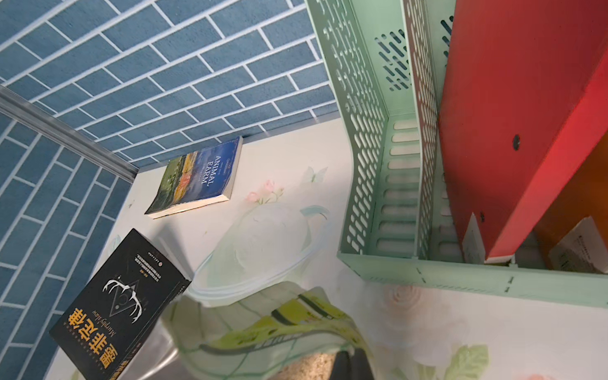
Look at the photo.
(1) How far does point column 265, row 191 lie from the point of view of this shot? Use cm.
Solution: approx. 53.7 centimetres
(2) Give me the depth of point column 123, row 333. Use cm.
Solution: approx. 51.1 centimetres
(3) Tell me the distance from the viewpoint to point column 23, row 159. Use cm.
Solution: approx. 68.4 centimetres
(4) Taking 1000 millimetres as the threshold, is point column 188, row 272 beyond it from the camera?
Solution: no
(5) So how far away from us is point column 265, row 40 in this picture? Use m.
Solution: approx. 0.477 metres
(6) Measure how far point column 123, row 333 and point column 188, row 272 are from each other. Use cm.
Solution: approx. 13.0 centimetres
